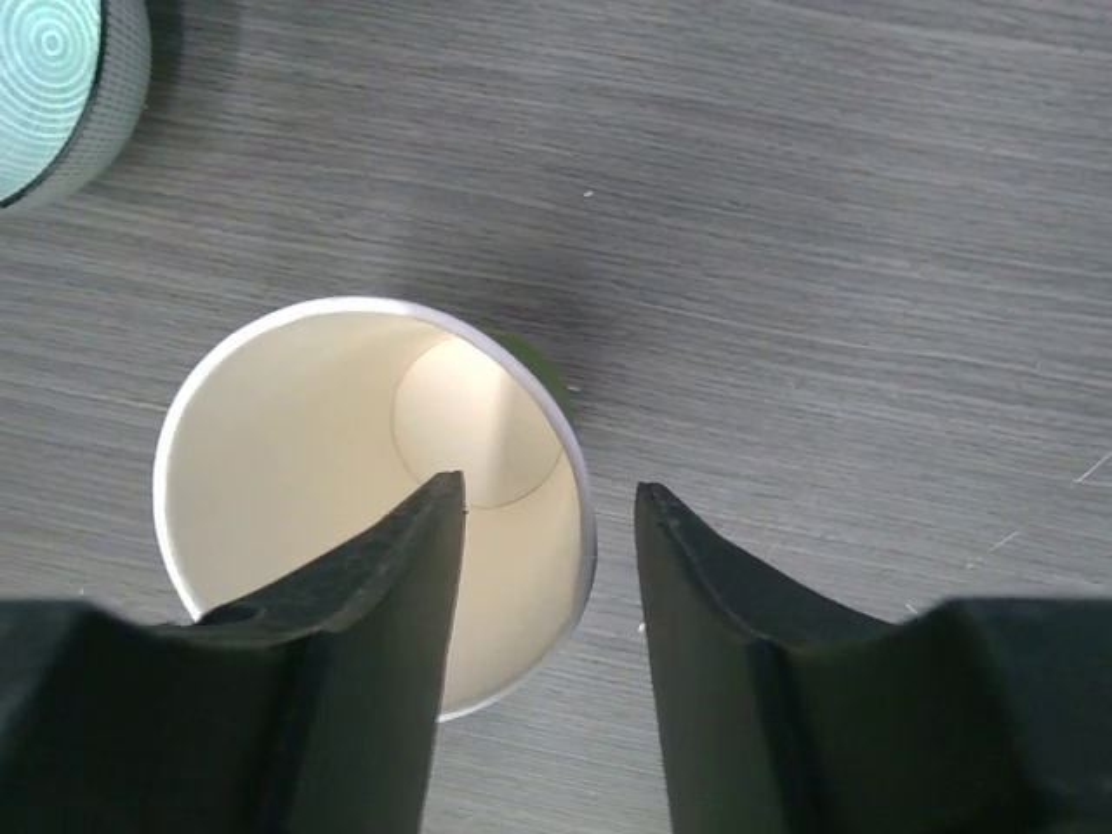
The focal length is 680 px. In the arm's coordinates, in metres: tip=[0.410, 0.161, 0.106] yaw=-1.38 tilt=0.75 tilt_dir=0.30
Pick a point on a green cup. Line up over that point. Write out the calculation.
Green cup: pixel (313, 469)
Spot straight below the gripper: (576, 435)
Gap right in the image ≈ -0.064 m
Gap up in the image ≈ -0.001 m
Image right, in the arm's axes = (cos(yaw), sin(yaw)) = (cos(-1.38), sin(-1.38)) = (0.190, -0.982)
Image up, in the arm's axes = (-sin(yaw), cos(yaw)) = (0.982, 0.190)
Move = gap right × image right + gap up × image up = -0.064 × (0.190, -0.982) + (-0.001) × (0.982, 0.190) = (-0.013, 0.063) m
Goal = tip + move = (0.410, 0.161) + (-0.013, 0.063) = (0.397, 0.224) m
Length of the move = √((-0.013)² + 0.063²) = 0.064 m
Lined up before moving (within 0.02 m)? 0.064 ≥ 0.02, so no
